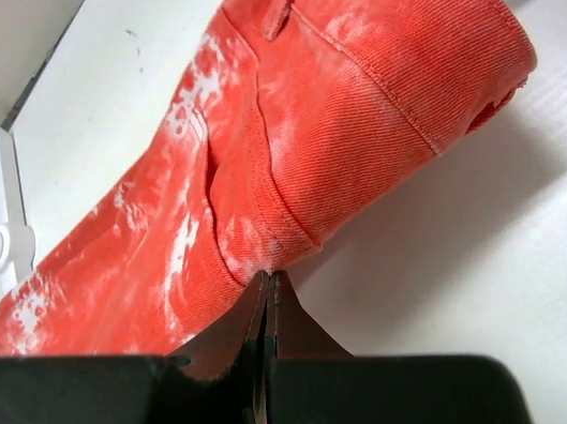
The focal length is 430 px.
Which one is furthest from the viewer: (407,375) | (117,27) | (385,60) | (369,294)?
(117,27)

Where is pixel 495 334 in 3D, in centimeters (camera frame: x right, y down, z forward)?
(9.1, 5.3, 17.9)

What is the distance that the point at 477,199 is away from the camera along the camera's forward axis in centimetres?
19.1

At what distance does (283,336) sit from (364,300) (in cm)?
14.0

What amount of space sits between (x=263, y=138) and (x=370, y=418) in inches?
4.80

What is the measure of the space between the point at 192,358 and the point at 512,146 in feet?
0.558

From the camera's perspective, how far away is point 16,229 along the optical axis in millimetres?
477

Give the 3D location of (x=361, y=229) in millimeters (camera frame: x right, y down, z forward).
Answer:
(41, 9, 225)

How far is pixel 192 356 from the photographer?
0.076m

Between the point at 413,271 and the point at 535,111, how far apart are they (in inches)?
3.48

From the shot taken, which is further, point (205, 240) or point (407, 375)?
point (205, 240)

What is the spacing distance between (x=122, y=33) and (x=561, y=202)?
1.294ft

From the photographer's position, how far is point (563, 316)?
6.48 inches

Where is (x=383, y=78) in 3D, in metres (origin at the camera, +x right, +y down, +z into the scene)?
(0.028, -0.037, 0.120)

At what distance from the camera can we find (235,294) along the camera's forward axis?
0.152 m

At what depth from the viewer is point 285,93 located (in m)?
0.145

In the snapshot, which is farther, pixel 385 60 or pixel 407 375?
pixel 385 60

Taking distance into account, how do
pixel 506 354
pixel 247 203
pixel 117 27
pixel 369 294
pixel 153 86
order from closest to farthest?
1. pixel 247 203
2. pixel 506 354
3. pixel 369 294
4. pixel 153 86
5. pixel 117 27

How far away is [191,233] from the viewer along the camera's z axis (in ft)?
0.558

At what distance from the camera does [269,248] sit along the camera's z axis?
0.466ft

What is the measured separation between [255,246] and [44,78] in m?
0.492

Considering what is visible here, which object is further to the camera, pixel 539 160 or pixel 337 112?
pixel 539 160

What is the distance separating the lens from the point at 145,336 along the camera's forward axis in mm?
183
